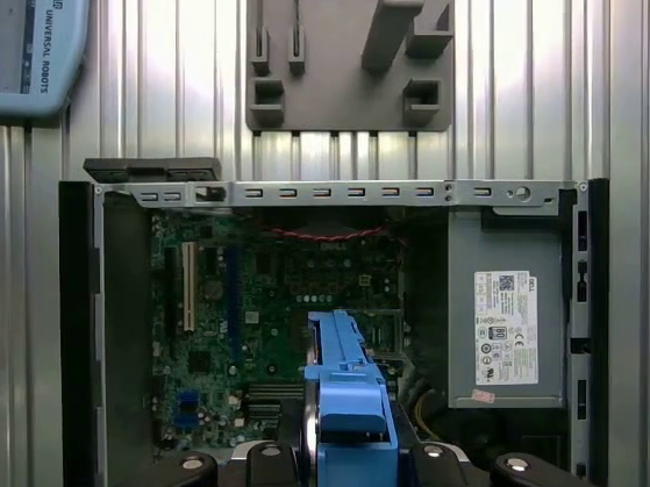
greater camera distance (the disk located at (345, 388), the point at (595, 437)):
point at (595, 437)
closest between the point at (229, 302) and the point at (159, 174):
point at (159, 174)
the disk located at (345, 388) to the point at (595, 437) dist (millimeters):
263
Euclidean distance the point at (229, 302) to the point at (511, 69) (millimeters):
372
lens-to-point at (77, 20) distance (millimeters):
428
